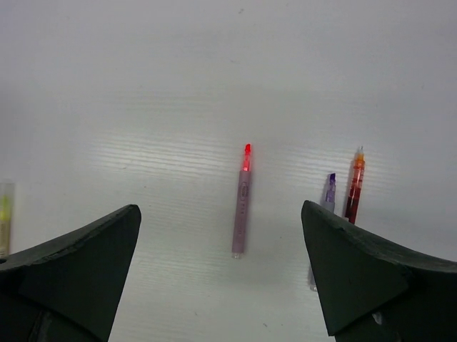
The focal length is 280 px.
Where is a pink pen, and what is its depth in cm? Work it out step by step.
Location: (245, 174)
Edge pixels: (237, 258), (248, 144)
Size in pixels = √((248 - 237)² + (258 - 144)²) = 115 px
Actual size ≈ 10.7 cm
Distance from the camera = focal length × actual size / size in pixels = 280 × 10.7 / 115 = 26.1 cm
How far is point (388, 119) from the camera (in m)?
0.25
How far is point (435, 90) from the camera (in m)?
0.25
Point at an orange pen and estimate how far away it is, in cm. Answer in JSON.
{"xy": [359, 163], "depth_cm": 25.2}
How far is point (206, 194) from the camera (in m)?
0.27
